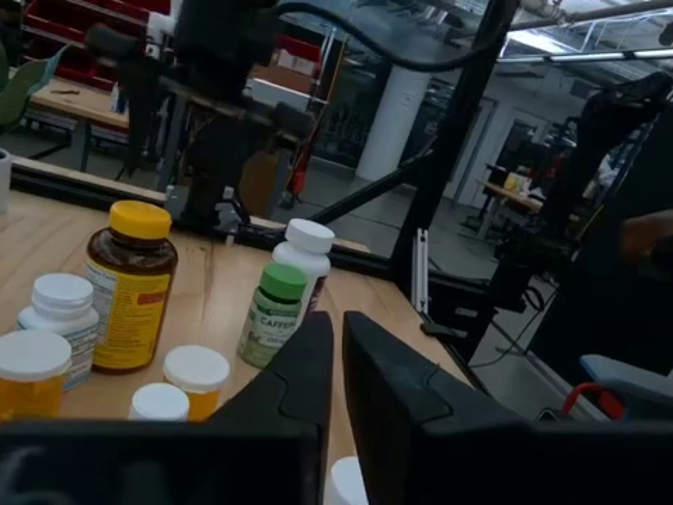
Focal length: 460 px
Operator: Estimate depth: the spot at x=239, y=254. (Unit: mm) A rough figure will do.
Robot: Roughly 720 millimetres.
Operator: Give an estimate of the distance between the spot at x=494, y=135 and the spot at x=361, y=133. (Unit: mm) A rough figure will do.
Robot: Roughly 1301 millimetres.
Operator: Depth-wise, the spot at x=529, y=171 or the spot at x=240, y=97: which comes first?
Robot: The spot at x=240, y=97.
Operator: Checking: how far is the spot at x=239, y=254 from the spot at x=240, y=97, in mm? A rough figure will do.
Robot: Roughly 391 millimetres.
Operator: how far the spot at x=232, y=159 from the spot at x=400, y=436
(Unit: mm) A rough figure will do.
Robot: Roughly 331 millimetres.
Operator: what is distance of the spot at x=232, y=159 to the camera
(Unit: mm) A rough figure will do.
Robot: Roughly 367 millimetres.
